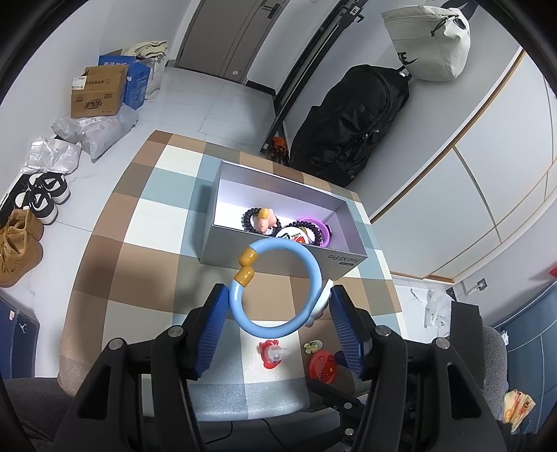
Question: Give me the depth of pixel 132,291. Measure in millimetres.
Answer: around 155 millimetres

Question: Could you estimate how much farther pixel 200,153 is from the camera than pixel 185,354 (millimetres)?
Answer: around 241 millimetres

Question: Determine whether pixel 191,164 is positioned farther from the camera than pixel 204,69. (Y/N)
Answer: N

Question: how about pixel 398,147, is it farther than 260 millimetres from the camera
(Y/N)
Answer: Y

